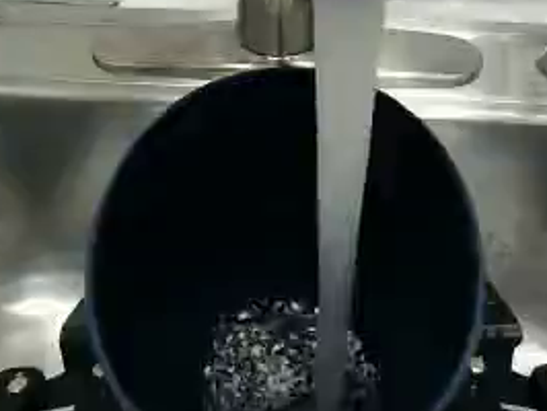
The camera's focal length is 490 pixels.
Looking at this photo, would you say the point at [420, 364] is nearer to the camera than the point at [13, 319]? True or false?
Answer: True.
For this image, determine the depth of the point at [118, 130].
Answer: 32.7 cm.
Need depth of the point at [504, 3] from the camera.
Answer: 34.4 cm.
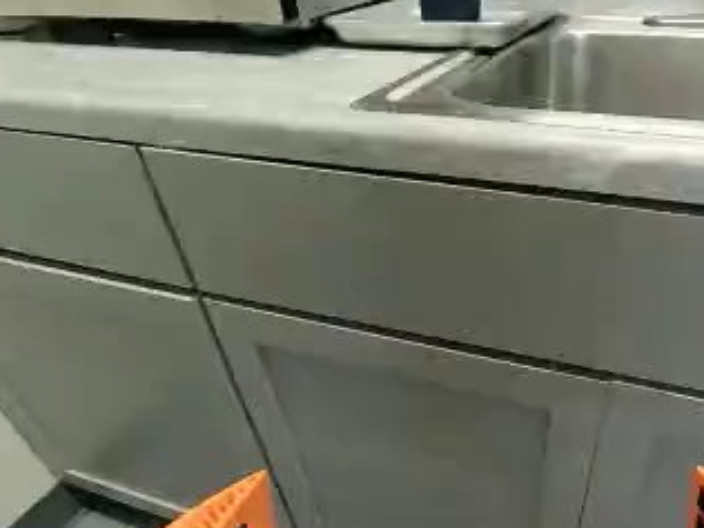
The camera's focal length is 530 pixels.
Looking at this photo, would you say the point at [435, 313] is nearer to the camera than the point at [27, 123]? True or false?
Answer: True.
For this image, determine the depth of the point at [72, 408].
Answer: 100.0 cm.
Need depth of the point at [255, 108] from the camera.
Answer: 49.6 cm.
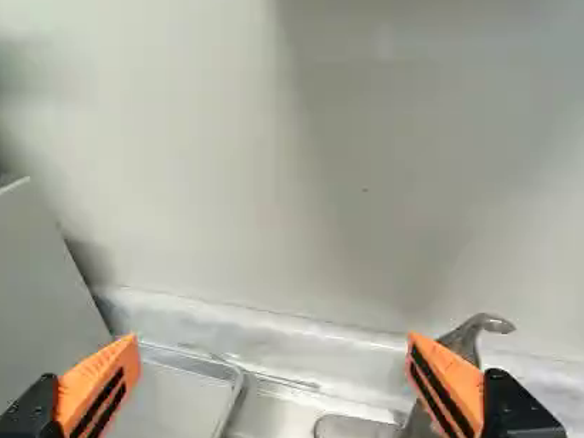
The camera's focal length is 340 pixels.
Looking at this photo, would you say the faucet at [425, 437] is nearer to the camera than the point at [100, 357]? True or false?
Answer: False.
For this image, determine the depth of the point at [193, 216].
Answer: 44.4 cm.
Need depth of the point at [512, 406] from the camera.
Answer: 11.2 cm.
